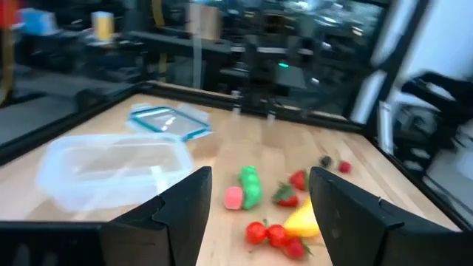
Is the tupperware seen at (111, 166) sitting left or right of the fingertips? left
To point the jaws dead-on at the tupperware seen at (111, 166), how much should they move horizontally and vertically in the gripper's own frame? left: 21.1 centimeters; down: 11.8 centimeters
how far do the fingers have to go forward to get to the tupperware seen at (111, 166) about 23.6 centimeters
